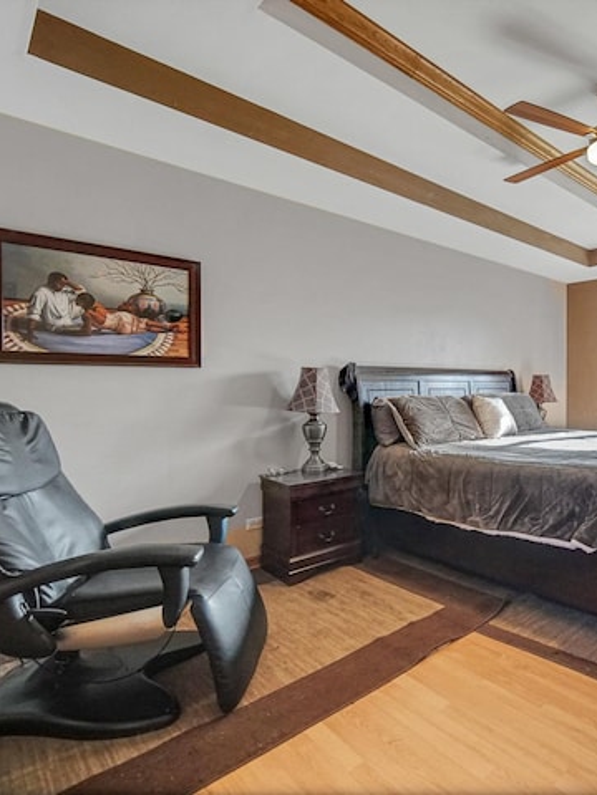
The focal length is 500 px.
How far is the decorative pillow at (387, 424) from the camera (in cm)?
344.1
